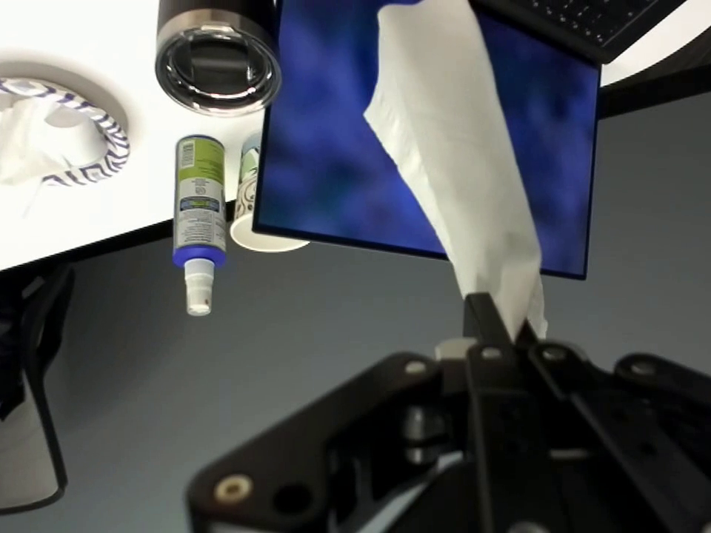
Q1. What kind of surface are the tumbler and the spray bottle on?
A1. They are on a white tabletop with a dark edge.

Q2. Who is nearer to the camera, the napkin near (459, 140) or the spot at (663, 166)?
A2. napkin near (459, 140)

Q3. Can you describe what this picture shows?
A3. A black robotic gripper holds a white tissue in front of a blue screen, with a tumbler, a spray bottle, a paper cup and a tissue box nearby.

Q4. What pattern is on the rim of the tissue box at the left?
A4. Purple and white geometric shapes

